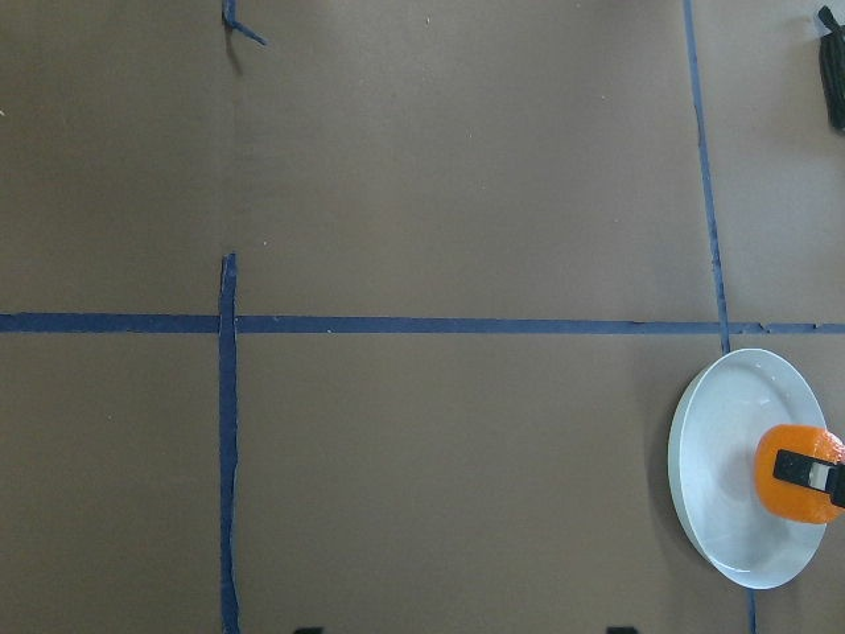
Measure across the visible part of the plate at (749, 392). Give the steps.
True size ~ 18.2 cm
Edge pixels: (745, 585), (748, 349)
Size in pixels = sqrt((748 - 745)**2 + (585 - 349)**2) = 236 px
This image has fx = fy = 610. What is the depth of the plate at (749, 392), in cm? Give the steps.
Depth = focal length * true size / size in pixels = 610 * 18.2 / 236 = 47.0 cm
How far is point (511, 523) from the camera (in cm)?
39.7
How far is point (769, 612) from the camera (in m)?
0.493
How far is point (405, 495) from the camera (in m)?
0.366
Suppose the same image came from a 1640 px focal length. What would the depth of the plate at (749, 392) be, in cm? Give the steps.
Depth = focal length * true size / size in pixels = 1640 * 18.2 / 236 = 126.5 cm
